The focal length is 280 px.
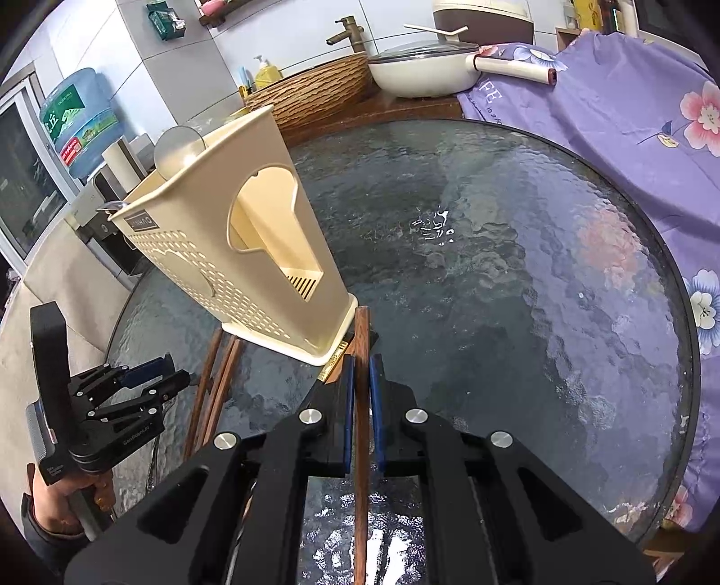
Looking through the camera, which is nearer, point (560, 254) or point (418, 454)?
point (418, 454)

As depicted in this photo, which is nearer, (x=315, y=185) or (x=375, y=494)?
(x=375, y=494)

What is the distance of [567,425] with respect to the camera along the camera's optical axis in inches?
4.54

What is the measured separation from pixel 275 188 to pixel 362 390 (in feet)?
0.39

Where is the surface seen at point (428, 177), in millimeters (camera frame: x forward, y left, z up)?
(306, -82, 135)

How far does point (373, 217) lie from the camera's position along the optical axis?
0.938 ft

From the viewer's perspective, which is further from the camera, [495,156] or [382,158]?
[382,158]

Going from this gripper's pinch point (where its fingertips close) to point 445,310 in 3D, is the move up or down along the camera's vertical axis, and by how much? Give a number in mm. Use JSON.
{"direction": "up", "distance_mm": 23}

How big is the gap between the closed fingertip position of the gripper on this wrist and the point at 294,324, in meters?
0.05

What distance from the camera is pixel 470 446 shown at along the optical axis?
0.224ft

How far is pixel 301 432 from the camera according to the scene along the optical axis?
0.07m

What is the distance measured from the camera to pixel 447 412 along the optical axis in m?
0.15

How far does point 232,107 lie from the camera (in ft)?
2.77

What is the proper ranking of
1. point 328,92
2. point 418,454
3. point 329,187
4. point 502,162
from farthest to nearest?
point 328,92 → point 329,187 → point 502,162 → point 418,454

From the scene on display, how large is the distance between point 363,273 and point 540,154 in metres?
0.29

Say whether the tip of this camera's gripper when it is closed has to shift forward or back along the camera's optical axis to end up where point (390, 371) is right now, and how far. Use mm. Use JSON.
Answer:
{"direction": "forward", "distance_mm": 48}

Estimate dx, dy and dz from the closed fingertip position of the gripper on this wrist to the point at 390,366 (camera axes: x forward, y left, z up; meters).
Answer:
(0.050, -0.019, -0.014)

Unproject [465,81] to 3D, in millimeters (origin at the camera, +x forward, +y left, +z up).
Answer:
(451, -233, 465)

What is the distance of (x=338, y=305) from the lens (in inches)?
7.59

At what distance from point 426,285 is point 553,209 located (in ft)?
0.53

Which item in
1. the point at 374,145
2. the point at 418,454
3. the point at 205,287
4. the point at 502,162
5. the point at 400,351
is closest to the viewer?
the point at 418,454

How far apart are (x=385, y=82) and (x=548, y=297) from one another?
60.9 centimetres

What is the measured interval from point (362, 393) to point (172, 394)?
18.3 cm

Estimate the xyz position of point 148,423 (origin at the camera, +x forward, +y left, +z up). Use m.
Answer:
(0.135, 0.149, -0.094)

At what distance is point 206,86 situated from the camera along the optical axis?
695mm

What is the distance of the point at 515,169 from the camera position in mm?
274

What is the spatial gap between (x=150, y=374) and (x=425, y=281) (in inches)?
10.81
